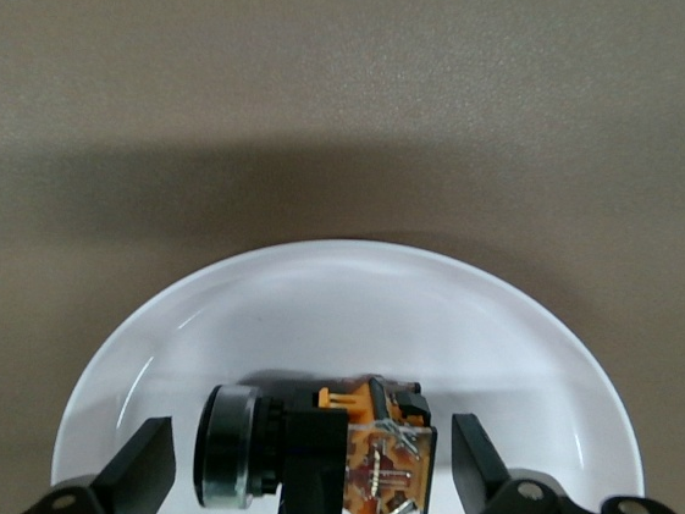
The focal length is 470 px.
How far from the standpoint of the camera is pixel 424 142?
0.14m

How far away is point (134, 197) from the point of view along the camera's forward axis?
0.14m

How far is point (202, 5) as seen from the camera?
0.13 meters

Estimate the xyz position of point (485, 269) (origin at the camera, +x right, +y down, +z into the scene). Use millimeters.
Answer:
(45, 4, 147)

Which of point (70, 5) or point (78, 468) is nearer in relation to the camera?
point (70, 5)

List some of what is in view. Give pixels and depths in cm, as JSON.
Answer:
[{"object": "orange switch", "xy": [318, 458], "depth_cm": 13.1}]

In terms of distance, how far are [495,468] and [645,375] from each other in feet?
0.24

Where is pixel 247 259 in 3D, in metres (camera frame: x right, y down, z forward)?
(-0.027, 0.001, 0.135)

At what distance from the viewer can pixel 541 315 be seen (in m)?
0.14

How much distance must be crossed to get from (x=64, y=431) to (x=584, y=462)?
165 millimetres

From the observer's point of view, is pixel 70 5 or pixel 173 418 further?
pixel 173 418

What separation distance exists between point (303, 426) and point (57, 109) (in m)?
0.12

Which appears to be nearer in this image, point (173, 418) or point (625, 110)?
point (625, 110)

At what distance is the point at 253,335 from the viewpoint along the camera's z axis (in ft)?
0.49

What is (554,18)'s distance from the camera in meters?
0.13

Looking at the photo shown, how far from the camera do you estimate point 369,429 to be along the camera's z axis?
0.13 m

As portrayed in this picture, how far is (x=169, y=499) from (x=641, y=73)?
0.20m

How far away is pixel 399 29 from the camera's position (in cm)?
13.0
